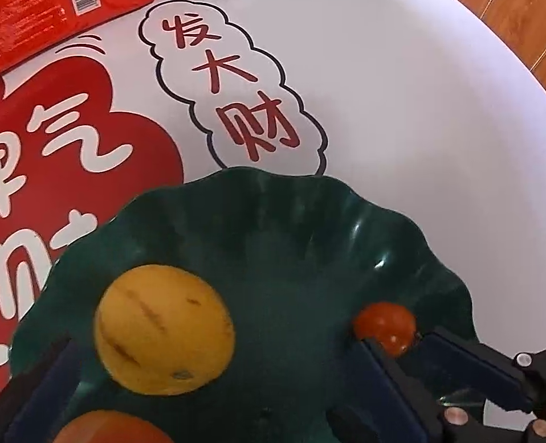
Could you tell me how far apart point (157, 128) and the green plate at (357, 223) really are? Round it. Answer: Around 13 cm
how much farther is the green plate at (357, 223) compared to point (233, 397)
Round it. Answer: Around 3 cm
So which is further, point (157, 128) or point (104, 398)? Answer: Point (157, 128)
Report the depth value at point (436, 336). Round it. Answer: Around 13 cm
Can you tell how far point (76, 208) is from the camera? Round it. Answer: Around 18 cm
